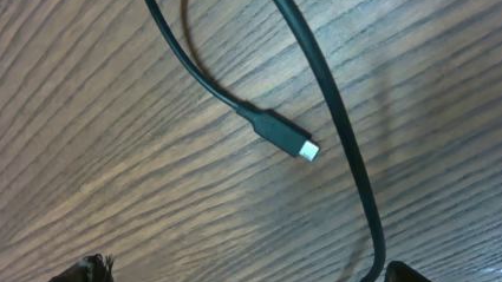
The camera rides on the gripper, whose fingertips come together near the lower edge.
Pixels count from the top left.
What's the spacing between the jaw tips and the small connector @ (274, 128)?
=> Distance from the claw tips to the small connector @ (274, 128) is estimated at 89 millimetres.
